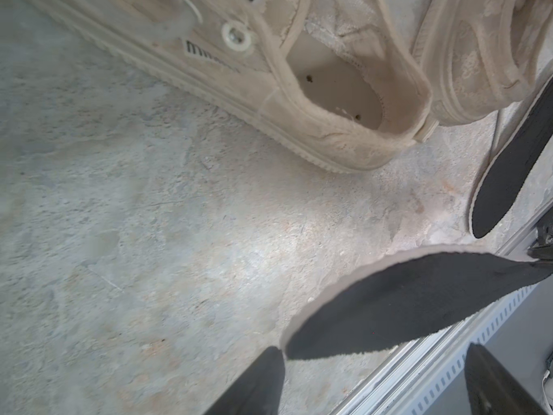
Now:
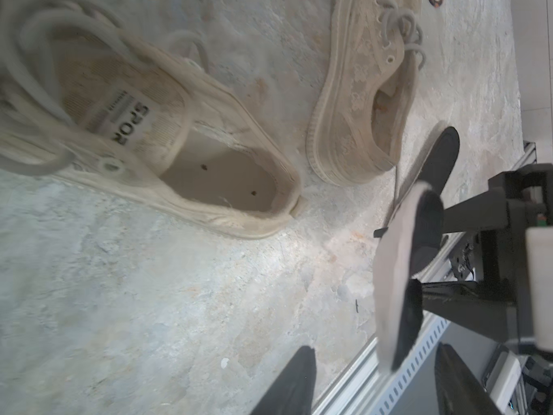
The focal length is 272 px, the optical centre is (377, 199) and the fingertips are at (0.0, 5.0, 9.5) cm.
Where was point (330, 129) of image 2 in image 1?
[447, 45]
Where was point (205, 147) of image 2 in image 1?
[310, 53]
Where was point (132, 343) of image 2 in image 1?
[230, 269]
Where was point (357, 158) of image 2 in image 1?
[480, 83]
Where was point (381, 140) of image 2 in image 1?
[516, 59]
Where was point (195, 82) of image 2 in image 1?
out of view
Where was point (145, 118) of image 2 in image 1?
out of view
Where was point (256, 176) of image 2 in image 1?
[363, 96]
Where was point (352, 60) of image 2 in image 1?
out of view
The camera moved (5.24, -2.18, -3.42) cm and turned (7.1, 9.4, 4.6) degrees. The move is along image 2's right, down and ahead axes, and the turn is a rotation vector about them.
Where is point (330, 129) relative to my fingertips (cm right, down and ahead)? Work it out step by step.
Match in image 1: (447, 45)
Lens distortion: small
Corrected for the turn = (447, 45) rotated by (-7.1, -9.4, -4.6) degrees = (388, 87)
Disparity in x = 388 - 330 = 58 px
Pixels from centre = 388 - 377 = 11 px
Depth = (focal length · move right - pixels from centre · move ahead) / disparity = (272 · 5.24 - 11 · (-3.42)) / 58 = (1425.28 - (-37.62)) / 58 = 1462.9 / 58 = 25.2 cm
Right of the camera ≈ -4.3 cm
Down from the camera ≈ -6.1 cm
From the fingertips = (right, down, depth) - fingertips = (-4.3, -6.1, 25.2) - (0.0, 5.0, 9.5) = (-4.3, -11.1, 15.7) cm
Is that point where the fingertips would close? no
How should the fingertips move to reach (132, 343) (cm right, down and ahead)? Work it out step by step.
Match in image 1: (230, 269)
Lens distortion: small
Corrected for the turn = (230, 269) rotated by (-7.1, -9.4, -4.6) degrees = (166, 333)
Disparity in x = 166 - 132 = 34 px
Pixels from centre = 166 - 377 = -211 px
Depth = (focal length · move right - pixels from centre · move ahead) / disparity = (272 · 5.24 - (-211) · (-3.42)) / 34 = (1425.28 - 721.62) / 34 = 703.66 / 34 = 20.7 cm
Right of the camera ≈ -18.7 cm
Down from the camera ≈ 10.3 cm
From the fingertips = (right, down, depth) - fingertips = (-18.7, 10.3, 20.7) - (0.0, 5.0, 9.5) = (-18.7, 5.3, 11.2) cm
Is that point where the fingertips would close? no
